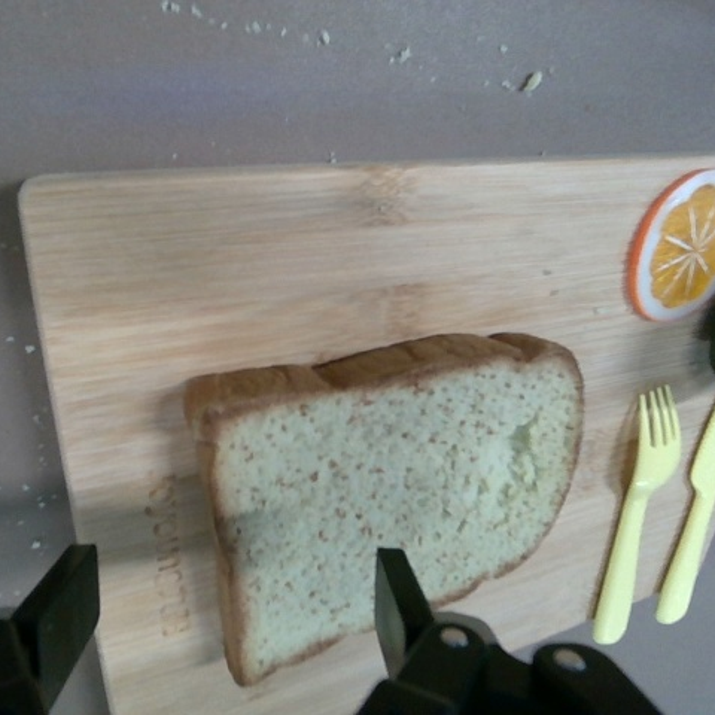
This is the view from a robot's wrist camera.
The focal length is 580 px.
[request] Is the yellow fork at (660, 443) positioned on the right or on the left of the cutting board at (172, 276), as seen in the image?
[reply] right
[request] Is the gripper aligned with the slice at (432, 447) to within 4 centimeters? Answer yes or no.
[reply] no
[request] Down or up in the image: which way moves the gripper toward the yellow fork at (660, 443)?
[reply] up
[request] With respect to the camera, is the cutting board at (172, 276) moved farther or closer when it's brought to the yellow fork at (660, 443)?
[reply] farther
